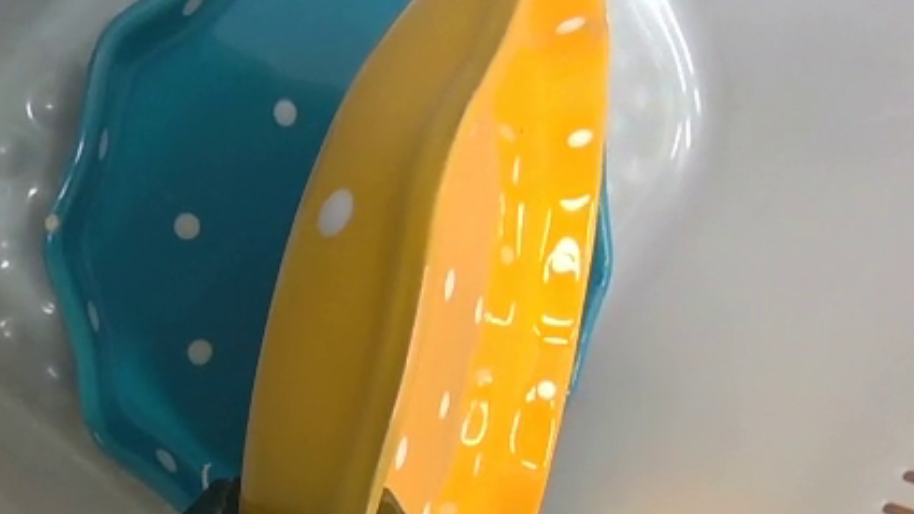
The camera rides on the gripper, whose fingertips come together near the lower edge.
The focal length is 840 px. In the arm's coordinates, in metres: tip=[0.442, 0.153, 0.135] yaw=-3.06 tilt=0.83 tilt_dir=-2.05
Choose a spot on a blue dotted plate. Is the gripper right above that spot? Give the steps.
Blue dotted plate: pixel (220, 76)
Spot straight below the gripper: (138, 400)
Offset right in the picture ≈ 0.026 m
Offset up in the picture ≈ 0.089 m
Picture right, in the arm's axes = (cos(yaw), sin(yaw)) = (cos(-3.06), sin(-3.06)) = (-0.997, -0.082)
Picture up, in the arm's axes = (-sin(yaw), cos(yaw)) = (0.082, -0.997)
Move = offset right × picture right + offset up × picture up = 0.026 × (-0.997, -0.082) + 0.089 × (0.082, -0.997) = (-0.019, -0.091) m
New position = tip + move = (0.442, 0.153) + (-0.019, -0.091) = (0.423, 0.062) m
Distance to move = √((-0.019)² + (-0.091)²) = 0.093 m
Lined up (within 0.02 m)? 0.093 ≥ 0.02, so no
